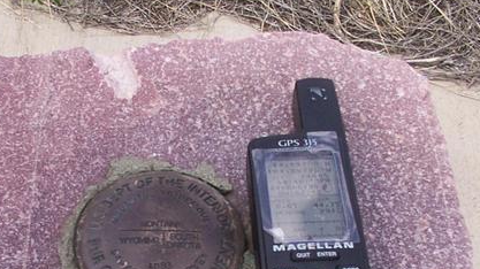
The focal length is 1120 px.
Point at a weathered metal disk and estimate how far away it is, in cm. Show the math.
Position in the image: (159, 244)
Opposite edges: (75, 244), (243, 243)
Size in the image = √((243 - 75)² + (244 - 243)²) = 168 px
Physical size ≈ 8.4 cm
Depth = focal length × physical size / size in the image = 1120 × 8.4 / 168 = 56.0 cm
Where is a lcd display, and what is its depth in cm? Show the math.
Position in the image: (305, 197)
Opposite edges: (291, 152), (319, 239)
Size in the image = √((319 - 291)² + (239 - 152)²) = 91 px
Physical size ≈ 4.5 cm
Depth = focal length × physical size / size in the image = 1120 × 4.5 / 91 = 55.4 cm
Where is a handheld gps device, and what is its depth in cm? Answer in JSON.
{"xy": [310, 233], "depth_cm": 53.6}
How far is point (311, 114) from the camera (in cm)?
57.2
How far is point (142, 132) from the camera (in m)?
0.61
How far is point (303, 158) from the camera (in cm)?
55.4
